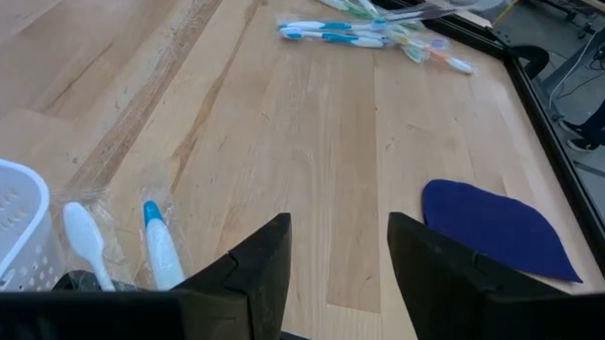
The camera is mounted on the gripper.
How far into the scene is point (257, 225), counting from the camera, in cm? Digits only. 27.0
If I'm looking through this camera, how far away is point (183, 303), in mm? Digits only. 35
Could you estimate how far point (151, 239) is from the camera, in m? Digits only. 0.175
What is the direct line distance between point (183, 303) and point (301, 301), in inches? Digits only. 9.0
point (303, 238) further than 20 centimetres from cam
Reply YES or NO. YES.
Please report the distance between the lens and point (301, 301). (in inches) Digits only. 9.7
